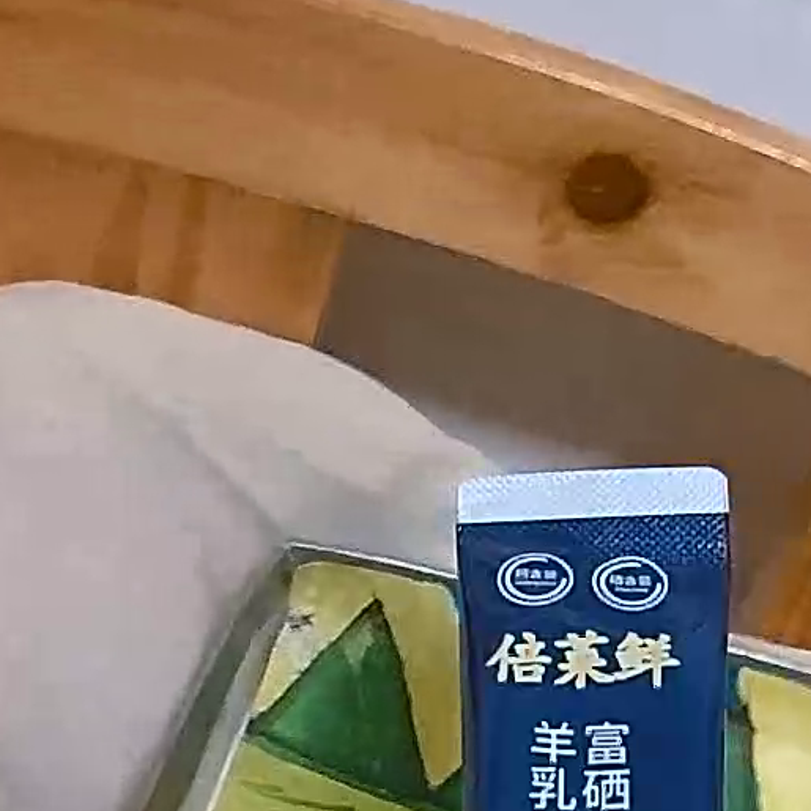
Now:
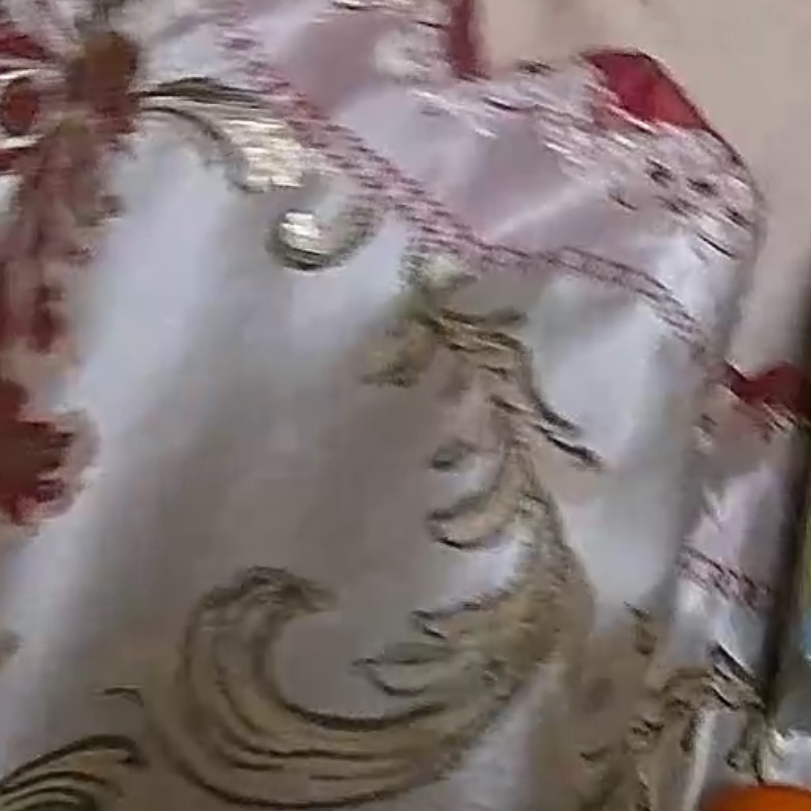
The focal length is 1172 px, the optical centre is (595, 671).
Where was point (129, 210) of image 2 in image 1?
out of view
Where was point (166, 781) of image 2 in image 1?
out of view
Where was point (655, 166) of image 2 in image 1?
out of view
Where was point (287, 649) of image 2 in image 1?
out of view
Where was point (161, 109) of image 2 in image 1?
out of view
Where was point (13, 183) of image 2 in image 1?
out of view
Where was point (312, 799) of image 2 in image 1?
out of view
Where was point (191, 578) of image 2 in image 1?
out of view
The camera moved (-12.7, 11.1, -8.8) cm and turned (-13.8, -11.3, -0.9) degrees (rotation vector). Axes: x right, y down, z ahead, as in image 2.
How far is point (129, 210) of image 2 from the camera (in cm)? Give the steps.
Same point in image 1: out of view, so can't triangulate
Estimated depth: about 23.3 cm
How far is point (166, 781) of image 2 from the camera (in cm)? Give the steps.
Same point in image 1: out of view, so can't triangulate
Estimated depth: about 17.6 cm
